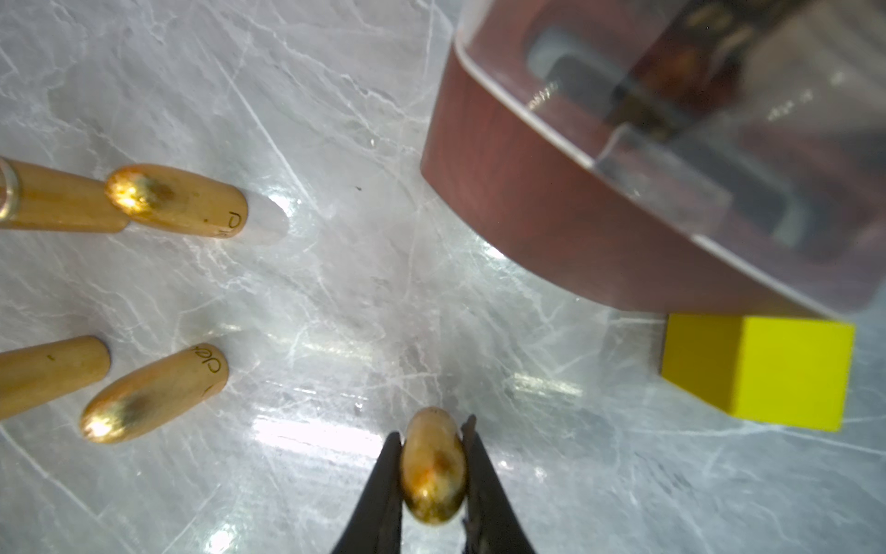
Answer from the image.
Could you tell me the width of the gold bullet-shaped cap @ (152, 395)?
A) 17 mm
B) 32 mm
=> A
